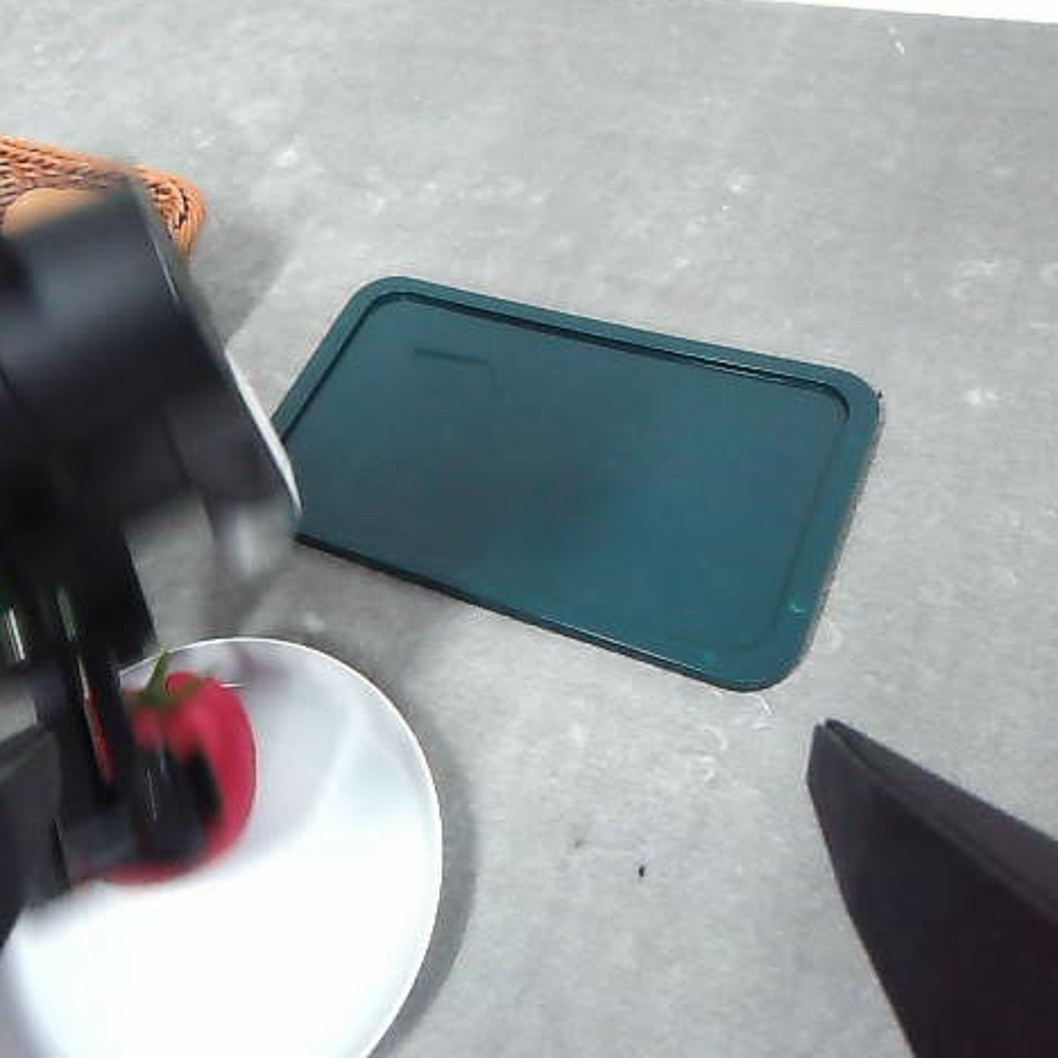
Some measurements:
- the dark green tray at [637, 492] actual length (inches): 10
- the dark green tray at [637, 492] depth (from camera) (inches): 18
